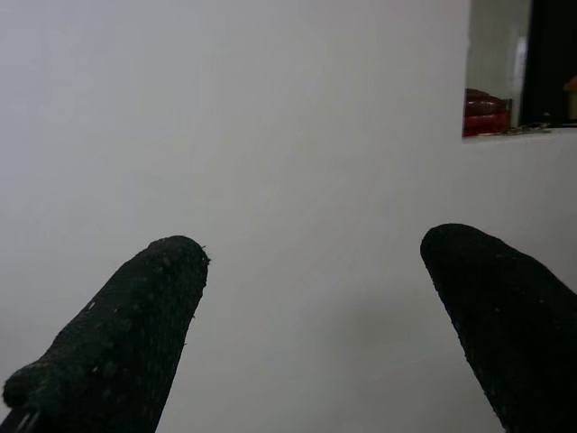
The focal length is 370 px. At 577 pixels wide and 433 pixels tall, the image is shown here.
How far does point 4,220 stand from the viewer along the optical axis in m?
0.425

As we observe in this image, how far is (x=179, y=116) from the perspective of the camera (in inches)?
18.17

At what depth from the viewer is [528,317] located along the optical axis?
66 millimetres

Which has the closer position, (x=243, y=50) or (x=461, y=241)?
(x=461, y=241)

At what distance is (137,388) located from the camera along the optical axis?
2.51 inches

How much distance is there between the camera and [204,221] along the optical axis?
1.670 ft

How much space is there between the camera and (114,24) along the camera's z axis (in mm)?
412

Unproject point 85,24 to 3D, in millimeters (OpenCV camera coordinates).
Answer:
(-227, -209, 402)

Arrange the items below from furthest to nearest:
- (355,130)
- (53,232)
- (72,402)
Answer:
1. (355,130)
2. (53,232)
3. (72,402)

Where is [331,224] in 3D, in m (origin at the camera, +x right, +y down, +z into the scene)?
(0.062, 0.015, 0.584)

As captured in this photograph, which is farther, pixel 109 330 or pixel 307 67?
pixel 307 67

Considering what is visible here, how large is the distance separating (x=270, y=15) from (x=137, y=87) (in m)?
0.189

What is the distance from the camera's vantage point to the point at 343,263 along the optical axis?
610 mm

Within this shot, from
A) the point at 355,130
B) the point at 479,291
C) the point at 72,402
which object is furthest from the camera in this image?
the point at 355,130

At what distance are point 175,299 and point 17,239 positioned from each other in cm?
46.4

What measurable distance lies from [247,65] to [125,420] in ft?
1.551

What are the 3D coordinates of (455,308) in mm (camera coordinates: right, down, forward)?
(40, 23, 88)

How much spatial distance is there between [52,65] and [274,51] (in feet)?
0.846

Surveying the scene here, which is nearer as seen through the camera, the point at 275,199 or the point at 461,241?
the point at 461,241

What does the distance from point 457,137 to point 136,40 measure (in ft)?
1.709

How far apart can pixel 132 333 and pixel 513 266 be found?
0.244 ft

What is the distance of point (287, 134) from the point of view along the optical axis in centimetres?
51.8

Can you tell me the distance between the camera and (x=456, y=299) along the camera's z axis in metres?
0.088
